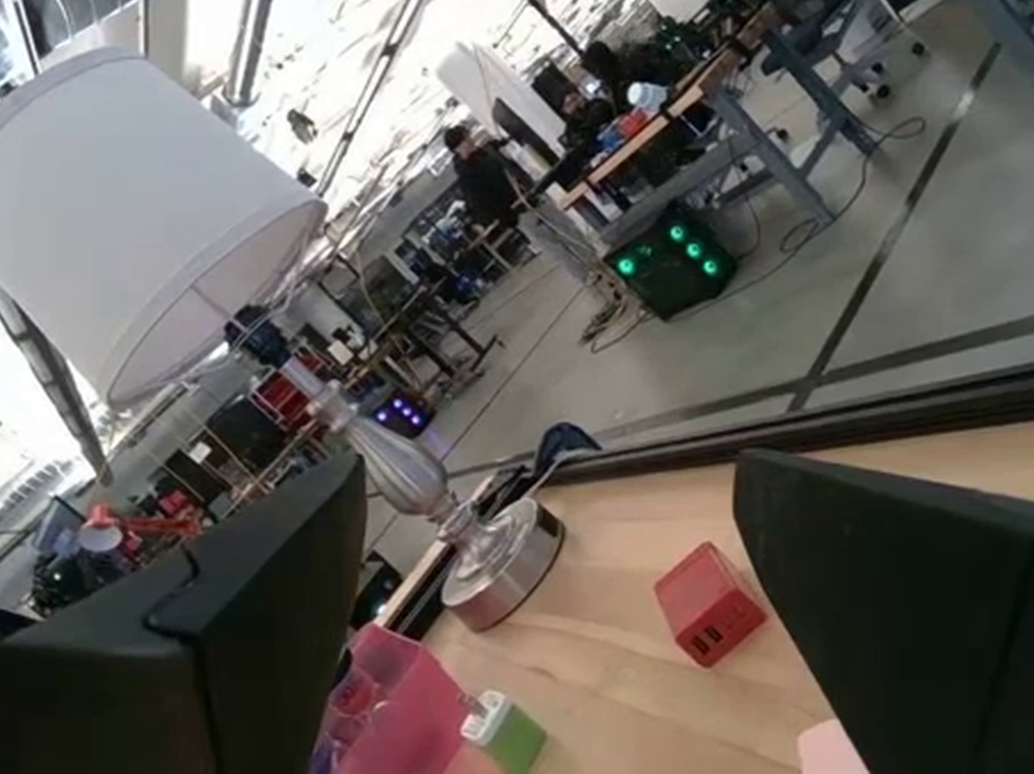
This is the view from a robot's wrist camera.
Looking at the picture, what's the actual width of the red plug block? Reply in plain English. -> Maybe 4.4 centimetres.
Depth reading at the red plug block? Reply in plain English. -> The camera is 39.3 centimetres from the red plug block.
